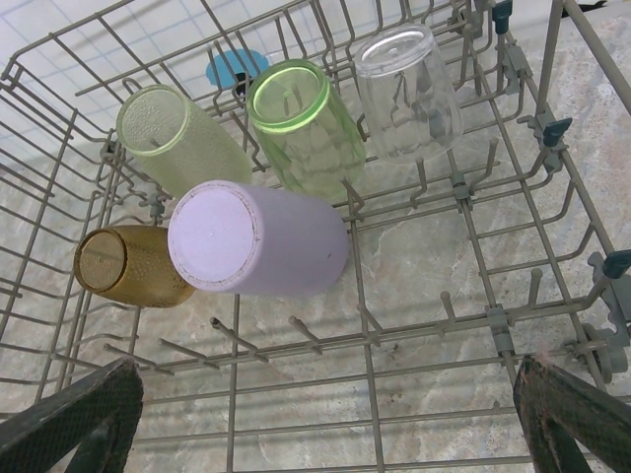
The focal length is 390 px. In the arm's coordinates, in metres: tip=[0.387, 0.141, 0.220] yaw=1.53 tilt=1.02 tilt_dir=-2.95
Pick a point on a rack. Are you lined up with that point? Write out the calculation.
Rack: pixel (463, 326)
Spot straight below the gripper: (433, 428)
Offset right in the image ≈ 0.032 m
Offset up in the image ≈ 0.060 m
Image right, in the arm's axes = (cos(yaw), sin(yaw)) = (cos(1.53), sin(1.53)) = (0.041, 0.999)
Image up, in the arm's axes = (-sin(yaw), cos(yaw)) = (-0.999, 0.041)
Move = offset right · image right + offset up · image up = 0.032 · (0.041, 0.999) + 0.060 · (-0.999, 0.041) = (-0.059, 0.034) m
New position = tip + move = (0.387, 0.141) + (-0.059, 0.034) = (0.328, 0.175) m
Length of the move = √((-0.059)² + 0.034²) = 0.068 m
Lined up (within 0.02 m)? 0.068 ≥ 0.02, so no
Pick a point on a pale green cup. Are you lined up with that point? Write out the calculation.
Pale green cup: pixel (182, 143)
Spot straight below the gripper: (433, 428)
Offset right in the image ≈ -0.133 m
Offset up in the image ≈ 0.180 m
Image right, in the arm's axes = (cos(yaw), sin(yaw)) = (cos(1.53), sin(1.53)) = (0.041, 0.999)
Image up, in the arm's axes = (-sin(yaw), cos(yaw)) = (-0.999, 0.041)
Move = offset right · image right + offset up · image up = -0.133 · (0.041, 0.999) + 0.180 · (-0.999, 0.041) = (-0.185, -0.125) m
New position = tip + move = (0.387, 0.141) + (-0.185, -0.125) = (0.202, 0.016) m
Length of the move = √((-0.185)² + (-0.125)²) = 0.223 m
Lined up (within 0.02 m)? 0.223 ≥ 0.02, so no
